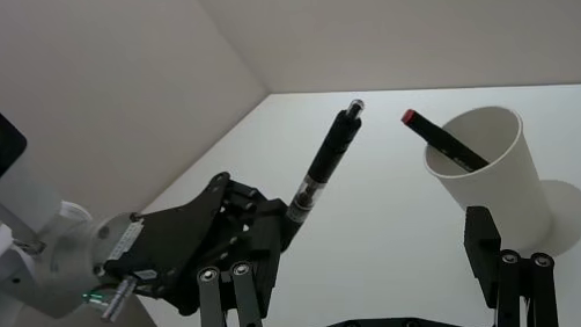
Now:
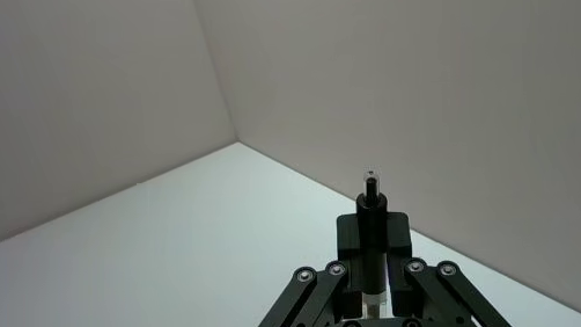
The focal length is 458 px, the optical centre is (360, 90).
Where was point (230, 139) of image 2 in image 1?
[263, 94]
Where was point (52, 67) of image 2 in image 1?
[99, 81]
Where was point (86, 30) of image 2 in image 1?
[112, 41]
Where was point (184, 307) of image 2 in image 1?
hidden
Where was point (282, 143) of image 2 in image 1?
[310, 74]
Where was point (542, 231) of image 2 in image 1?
[535, 35]
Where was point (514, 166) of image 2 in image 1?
out of view
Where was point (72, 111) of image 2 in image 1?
[129, 112]
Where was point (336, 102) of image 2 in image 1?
[345, 14]
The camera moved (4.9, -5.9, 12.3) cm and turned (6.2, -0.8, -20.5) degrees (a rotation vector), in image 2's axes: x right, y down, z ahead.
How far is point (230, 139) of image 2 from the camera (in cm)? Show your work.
Same point in image 1: (263, 94)
Lens distortion: small
Without the rotation = (263, 94) rotated by (-6.2, 0.8, 20.5) degrees = (265, 109)
Disparity in x = 265 - 230 = 35 px
Pixels from centre = 265 - 360 = -95 px
Depth = (focal length · move right - pixels from centre · move ahead) / disparity = (458 · 4.9 - (-95) · 12.3) / 35 = (2244.2 - (-1168.5)) / 35 = 3412.7 / 35 = 97.5 cm
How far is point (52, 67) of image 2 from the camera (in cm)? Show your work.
Same point in image 1: (99, 81)
Lens distortion: small
Without the rotation = (99, 81) rotated by (-6.2, 0.8, 20.5) degrees = (120, 41)
Disparity in x = 120 - 52 = 68 px
Pixels from centre = 120 - 360 = -240 px
Depth = (focal length · move right - pixels from centre · move ahead) / disparity = (458 · 4.9 - (-240) · 12.3) / 68 = (2244.2 - (-2952)) / 68 = 5196.2 / 68 = 76.4 cm
